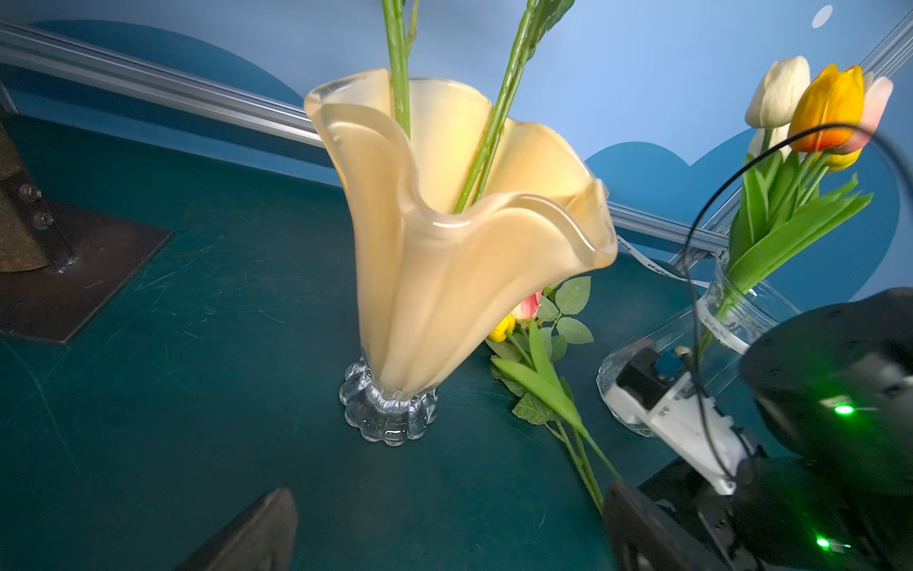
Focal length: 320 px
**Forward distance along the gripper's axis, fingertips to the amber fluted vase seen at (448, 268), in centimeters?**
6.0 centimeters.

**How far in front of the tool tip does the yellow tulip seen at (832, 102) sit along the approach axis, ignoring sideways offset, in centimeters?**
17.0 centimeters.

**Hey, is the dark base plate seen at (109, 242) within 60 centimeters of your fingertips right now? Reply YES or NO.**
YES.

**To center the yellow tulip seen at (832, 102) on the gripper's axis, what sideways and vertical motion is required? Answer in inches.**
9.4 inches right, 4.1 inches up.

